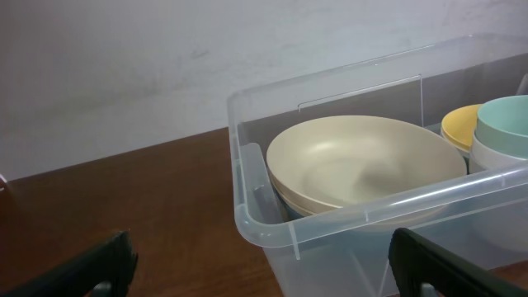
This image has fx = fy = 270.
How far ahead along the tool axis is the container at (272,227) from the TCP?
46mm

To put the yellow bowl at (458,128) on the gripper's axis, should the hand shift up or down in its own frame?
down

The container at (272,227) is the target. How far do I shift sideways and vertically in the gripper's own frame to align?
5mm right, then 34mm down

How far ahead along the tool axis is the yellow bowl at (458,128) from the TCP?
232mm

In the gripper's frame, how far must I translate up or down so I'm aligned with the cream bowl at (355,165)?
105mm down

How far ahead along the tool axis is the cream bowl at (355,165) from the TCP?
242mm

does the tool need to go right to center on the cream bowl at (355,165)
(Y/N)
Y

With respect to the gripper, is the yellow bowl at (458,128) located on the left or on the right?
right

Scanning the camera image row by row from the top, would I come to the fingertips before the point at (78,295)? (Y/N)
Y

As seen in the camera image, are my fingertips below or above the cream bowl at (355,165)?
below

